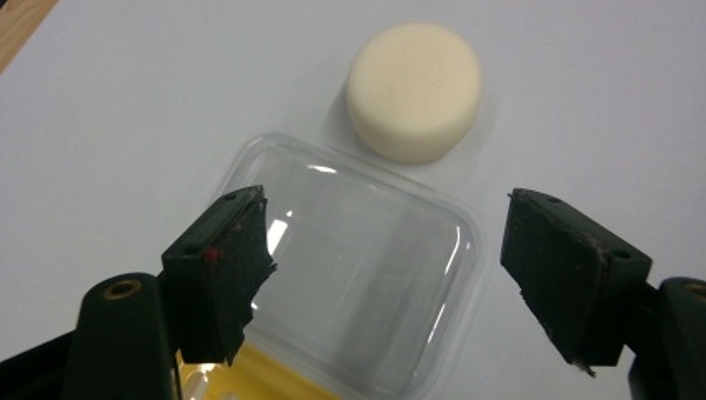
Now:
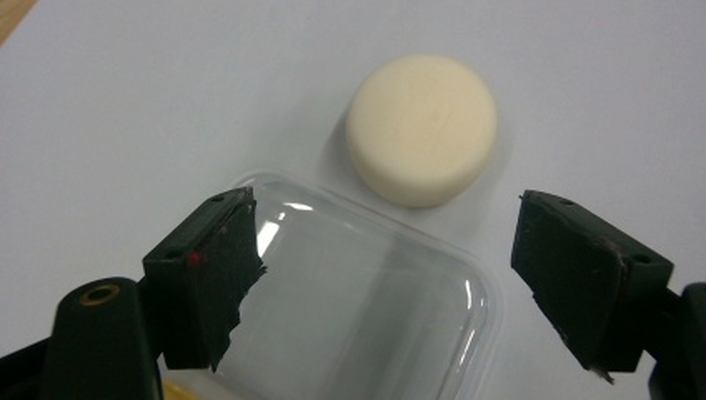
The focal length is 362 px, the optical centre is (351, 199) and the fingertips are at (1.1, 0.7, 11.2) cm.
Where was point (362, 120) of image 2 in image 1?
[360, 82]
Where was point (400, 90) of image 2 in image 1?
[394, 53]
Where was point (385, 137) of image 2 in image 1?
[381, 93]
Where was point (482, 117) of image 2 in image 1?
[467, 76]
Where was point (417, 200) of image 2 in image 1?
[410, 152]
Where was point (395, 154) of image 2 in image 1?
[389, 107]
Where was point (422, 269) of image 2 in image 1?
[415, 216]
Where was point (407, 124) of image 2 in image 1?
[400, 82]
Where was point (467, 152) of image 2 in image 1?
[454, 105]
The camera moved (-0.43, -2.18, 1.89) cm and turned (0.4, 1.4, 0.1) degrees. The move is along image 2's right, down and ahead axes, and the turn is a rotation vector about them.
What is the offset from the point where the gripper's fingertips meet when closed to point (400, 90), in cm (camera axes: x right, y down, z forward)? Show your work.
Same point in image 1: (394, 53)
Lens distortion: small
With the camera's turn undone = (394, 53) rotated by (-0.4, -1.4, -0.1) degrees = (385, 56)
Disparity in y = 56 - 90 = -34 px
Pixels from centre = 56 - 199 = -143 px
Depth = (focal length * move down - pixels from centre * move ahead) / disparity = (362 * (-2.18) - (-143) * 1.89) / (-34) = (-789.16 - (-270.27)) / (-34) = -518.89 / (-34) = 15.3 cm
Right of the camera = (x - centre x) * depth / focal length = (400 - 351) * 15.3 / 362 = 2.1 cm
Down from the camera = (y - centre y) * depth / focal length = (90 - 199) * 15.3 / 362 = -4.6 cm
From the fingertips = (right, down, depth) - fingertips = (2.1, -4.6, 15.3) - (1.1, 0.7, 11.2) = (1.0, -5.3, 4.1) cm
Between the fingers? no
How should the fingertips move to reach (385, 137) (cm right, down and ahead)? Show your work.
Same point in image 1: (381, 93)
Lens distortion: small
With the camera's turn undone = (381, 93) rotated by (-0.4, -1.4, -0.1) degrees = (372, 96)
Disparity in y = 96 - 137 = -41 px
Pixels from centre = 96 - 199 = -103 px
Depth = (focal length * move down - pixels from centre * move ahead) / disparity = (362 * (-2.18) - (-103) * 1.89) / (-41) = (-789.16 - (-194.67)) / (-41) = -594.49 / (-41) = 14.5 cm
Right of the camera = (x - centre x) * depth / focal length = (385 - 351) * 14.5 / 362 = 1.4 cm
Down from the camera = (y - centre y) * depth / focal length = (137 - 199) * 14.5 / 362 = -2.5 cm
From the fingertips = (right, down, depth) - fingertips = (1.4, -2.5, 14.5) - (1.1, 0.7, 11.2) = (0.3, -3.2, 3.3) cm
Between the fingers? no
